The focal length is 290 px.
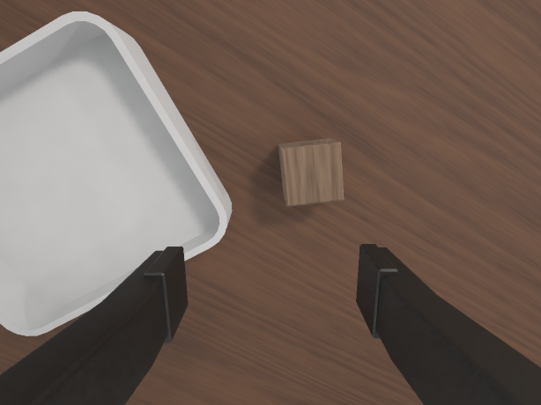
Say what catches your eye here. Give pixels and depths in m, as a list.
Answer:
- cube (311, 172): 0.192 m
- tray (76, 173): 0.227 m

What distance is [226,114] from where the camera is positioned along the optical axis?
8.61 inches

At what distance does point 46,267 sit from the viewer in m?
0.25

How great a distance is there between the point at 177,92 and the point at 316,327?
233mm

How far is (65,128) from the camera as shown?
0.713 feet

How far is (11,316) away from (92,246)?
0.239 ft

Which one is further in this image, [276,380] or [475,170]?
[276,380]

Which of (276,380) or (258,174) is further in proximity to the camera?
(276,380)

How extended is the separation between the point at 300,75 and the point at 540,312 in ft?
1.03

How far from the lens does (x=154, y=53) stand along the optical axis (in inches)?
8.13

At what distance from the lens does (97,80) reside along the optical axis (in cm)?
20.8

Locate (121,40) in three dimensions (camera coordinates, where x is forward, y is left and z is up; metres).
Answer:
(0.176, 0.089, 0.098)

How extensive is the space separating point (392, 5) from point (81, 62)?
22.3cm

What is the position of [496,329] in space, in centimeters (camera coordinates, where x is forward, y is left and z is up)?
(27.7, -21.8, -12.2)

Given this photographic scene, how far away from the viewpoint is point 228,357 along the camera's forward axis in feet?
0.92

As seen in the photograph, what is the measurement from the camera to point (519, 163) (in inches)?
9.14

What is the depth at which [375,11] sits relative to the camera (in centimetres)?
20.0

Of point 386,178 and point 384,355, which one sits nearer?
point 386,178
